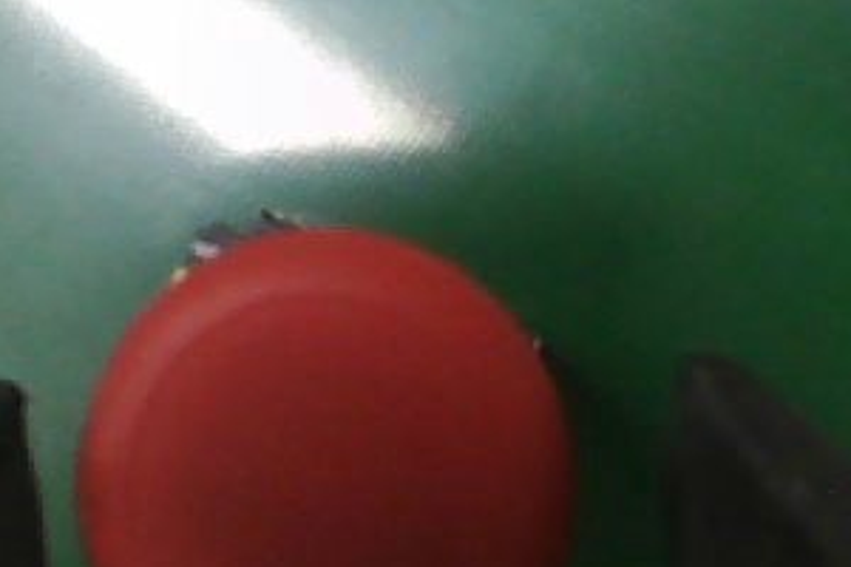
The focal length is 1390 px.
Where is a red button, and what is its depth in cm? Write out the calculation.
Position in the image: (324, 491)
Opposite edges: (78, 490), (571, 490)
Size in pixels = 571 - 78 = 493 px
Physical size ≈ 4.1 cm
Distance from the camera = focal length × physical size / size in pixels = 1390 × 4.1 / 493 = 11.6 cm
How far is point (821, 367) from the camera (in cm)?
17.5
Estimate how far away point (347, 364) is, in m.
0.113
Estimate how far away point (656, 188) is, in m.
0.177
